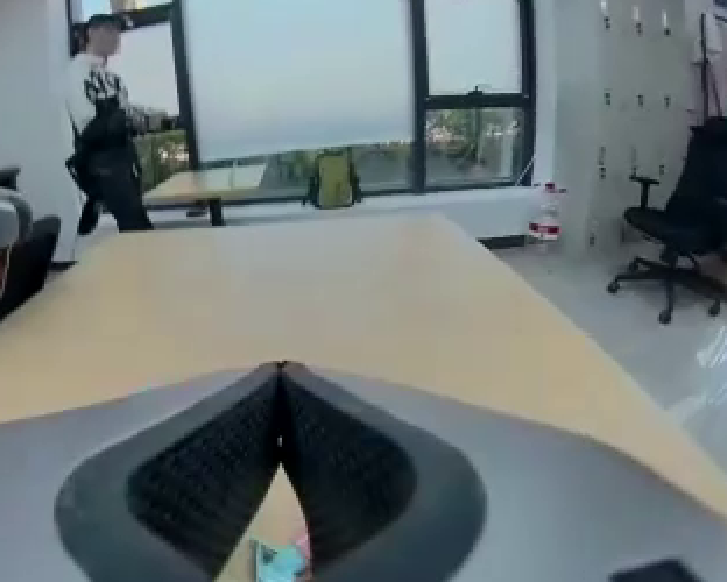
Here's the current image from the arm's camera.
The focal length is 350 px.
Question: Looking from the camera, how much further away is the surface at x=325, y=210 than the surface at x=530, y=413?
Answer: It's 2.00 metres farther away.

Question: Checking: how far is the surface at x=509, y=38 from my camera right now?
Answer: 2.25 metres from the camera.

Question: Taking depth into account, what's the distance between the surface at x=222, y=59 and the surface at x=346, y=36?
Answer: That's roughly 0.93 metres.

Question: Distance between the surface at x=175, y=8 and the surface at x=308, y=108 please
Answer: 1.26 metres or so.

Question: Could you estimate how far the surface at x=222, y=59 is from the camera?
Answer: 2.01 metres from the camera.

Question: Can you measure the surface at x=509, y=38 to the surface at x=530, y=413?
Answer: Somewhere around 2.88 metres.

